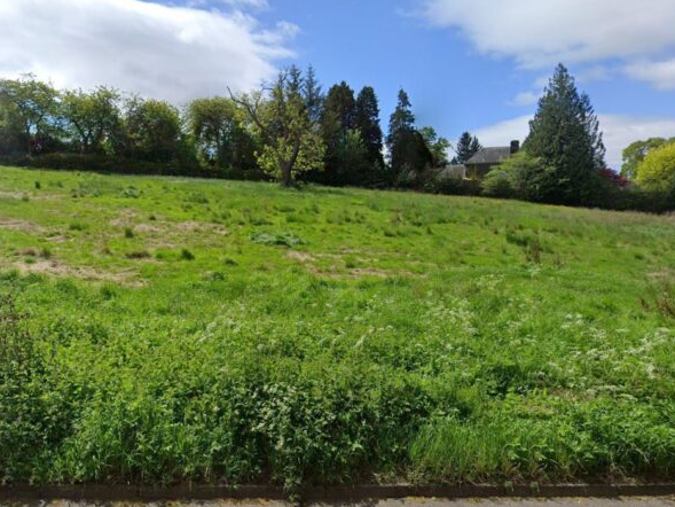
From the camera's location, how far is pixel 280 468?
4.08 metres

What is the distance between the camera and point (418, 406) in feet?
15.7

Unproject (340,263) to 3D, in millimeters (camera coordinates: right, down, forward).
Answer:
(140, 267, 13817)

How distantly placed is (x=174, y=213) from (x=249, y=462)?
17.4m

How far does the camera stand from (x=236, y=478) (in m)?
4.00

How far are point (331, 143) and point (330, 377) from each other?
5467 centimetres

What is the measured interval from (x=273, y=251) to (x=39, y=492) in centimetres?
1081

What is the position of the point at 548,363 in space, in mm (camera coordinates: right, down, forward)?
(2868, 1474, 6148)

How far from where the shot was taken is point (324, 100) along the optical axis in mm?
65493

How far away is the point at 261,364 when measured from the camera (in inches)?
200

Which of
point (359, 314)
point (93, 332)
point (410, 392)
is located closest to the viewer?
point (410, 392)

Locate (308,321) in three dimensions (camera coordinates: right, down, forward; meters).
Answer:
(-0.44, 1.08, 7.54)

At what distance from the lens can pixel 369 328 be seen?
7198 millimetres

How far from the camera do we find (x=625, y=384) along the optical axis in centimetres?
532

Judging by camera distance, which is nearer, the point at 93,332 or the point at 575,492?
the point at 575,492

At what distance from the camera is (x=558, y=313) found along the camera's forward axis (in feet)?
29.1

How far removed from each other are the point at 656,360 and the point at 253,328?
5592mm

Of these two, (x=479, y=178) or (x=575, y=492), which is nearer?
(x=575, y=492)

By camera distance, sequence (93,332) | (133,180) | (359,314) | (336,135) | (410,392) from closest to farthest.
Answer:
(410,392) < (93,332) < (359,314) < (133,180) < (336,135)

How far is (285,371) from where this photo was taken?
495 cm

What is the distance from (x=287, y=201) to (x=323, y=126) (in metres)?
29.9

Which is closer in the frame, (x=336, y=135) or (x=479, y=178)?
(x=336, y=135)

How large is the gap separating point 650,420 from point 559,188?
59.9 meters
